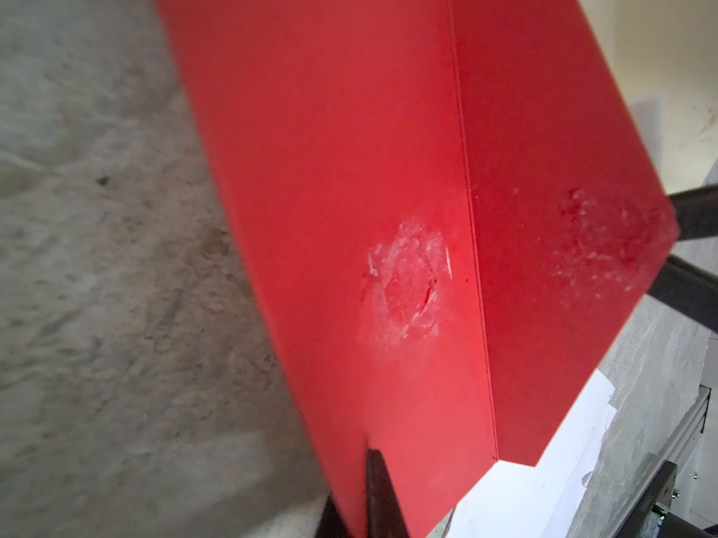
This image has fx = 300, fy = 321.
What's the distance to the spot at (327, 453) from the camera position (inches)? about 3.6 in
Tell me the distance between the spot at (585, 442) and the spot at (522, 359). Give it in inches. about 6.9 in
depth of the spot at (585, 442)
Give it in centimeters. about 22.4 cm
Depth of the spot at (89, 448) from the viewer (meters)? about 0.060 m
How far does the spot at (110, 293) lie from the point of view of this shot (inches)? about 2.4 in
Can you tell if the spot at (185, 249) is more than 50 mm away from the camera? yep
